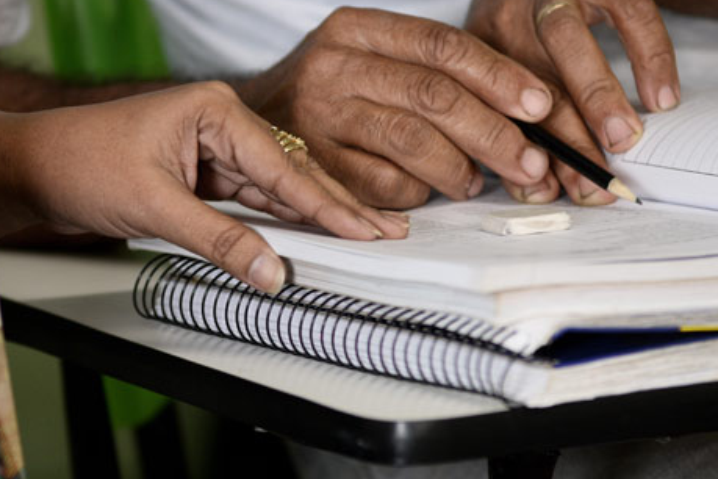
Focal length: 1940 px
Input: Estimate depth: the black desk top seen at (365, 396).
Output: The camera is 71 cm from the black desk top seen at (365, 396).
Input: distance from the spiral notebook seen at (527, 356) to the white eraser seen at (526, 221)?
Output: Roughly 11 cm.
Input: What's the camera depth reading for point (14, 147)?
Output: 87 cm or so.
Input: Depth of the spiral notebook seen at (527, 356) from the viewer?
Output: Approximately 69 cm.
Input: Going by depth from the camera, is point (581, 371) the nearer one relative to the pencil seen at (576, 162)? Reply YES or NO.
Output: YES
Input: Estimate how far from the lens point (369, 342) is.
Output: Roughly 74 cm from the viewpoint.
